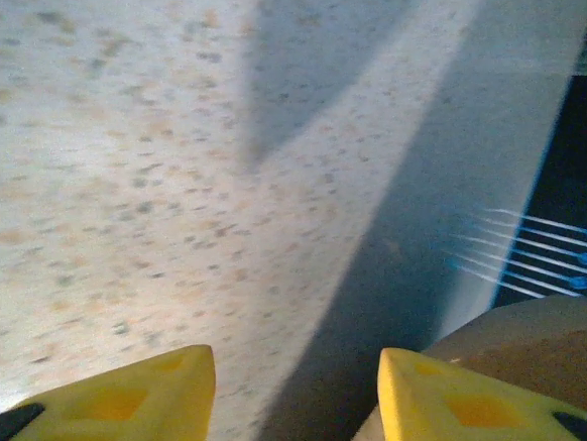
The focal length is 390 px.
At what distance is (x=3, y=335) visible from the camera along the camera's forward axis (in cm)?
8.6

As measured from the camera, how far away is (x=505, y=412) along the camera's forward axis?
0.07 metres

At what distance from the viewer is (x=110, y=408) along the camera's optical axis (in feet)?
0.23

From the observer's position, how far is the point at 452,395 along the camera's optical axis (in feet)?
0.23

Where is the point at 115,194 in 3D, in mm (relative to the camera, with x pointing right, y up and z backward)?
(-44, 6, -97)

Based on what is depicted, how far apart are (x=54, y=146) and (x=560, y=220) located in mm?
676

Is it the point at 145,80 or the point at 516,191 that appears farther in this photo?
the point at 516,191

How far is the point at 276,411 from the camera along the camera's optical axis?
7.34 inches

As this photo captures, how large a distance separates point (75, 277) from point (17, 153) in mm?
32

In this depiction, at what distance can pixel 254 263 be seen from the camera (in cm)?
14.5

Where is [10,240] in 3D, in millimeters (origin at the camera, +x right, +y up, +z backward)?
(-60, -4, -83)

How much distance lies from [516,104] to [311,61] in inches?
12.25

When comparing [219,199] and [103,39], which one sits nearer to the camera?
[103,39]

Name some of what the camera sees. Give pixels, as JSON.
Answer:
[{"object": "cardboard", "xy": [544, 336]}]

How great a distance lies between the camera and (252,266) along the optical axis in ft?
0.47

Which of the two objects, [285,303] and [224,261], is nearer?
[224,261]

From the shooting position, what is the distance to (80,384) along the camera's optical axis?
0.07 m

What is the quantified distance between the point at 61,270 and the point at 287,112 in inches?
3.35
